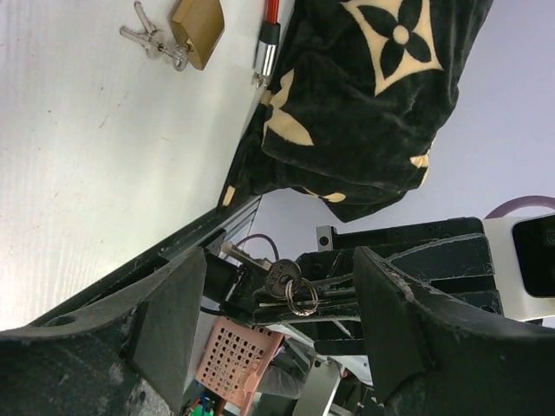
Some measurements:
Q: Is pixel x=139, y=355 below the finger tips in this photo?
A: Yes.
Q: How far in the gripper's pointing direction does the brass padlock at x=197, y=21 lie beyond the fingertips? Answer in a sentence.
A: Projected onto the approach axis, the distance from the fingertips to the brass padlock at x=197, y=21 comes to 18.8 cm.
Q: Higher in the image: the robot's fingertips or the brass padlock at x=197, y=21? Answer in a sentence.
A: The brass padlock at x=197, y=21 is higher in the image.
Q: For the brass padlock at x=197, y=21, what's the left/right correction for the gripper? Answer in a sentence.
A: In the left-right direction, the brass padlock at x=197, y=21 is displaced from the claw by 6.0 cm to the left.
